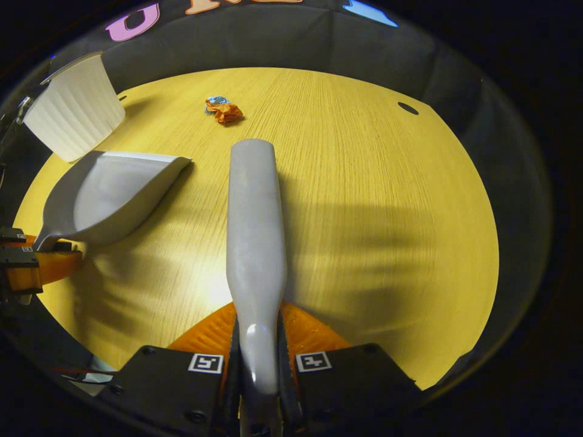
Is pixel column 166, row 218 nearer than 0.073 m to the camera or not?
No
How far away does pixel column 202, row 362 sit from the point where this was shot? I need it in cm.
5.2 cm
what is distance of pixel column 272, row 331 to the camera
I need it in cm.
8.4 cm
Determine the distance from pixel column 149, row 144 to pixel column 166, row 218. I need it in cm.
15.1 cm
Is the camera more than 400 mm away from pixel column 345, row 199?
No
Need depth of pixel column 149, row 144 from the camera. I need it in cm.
21.0 cm
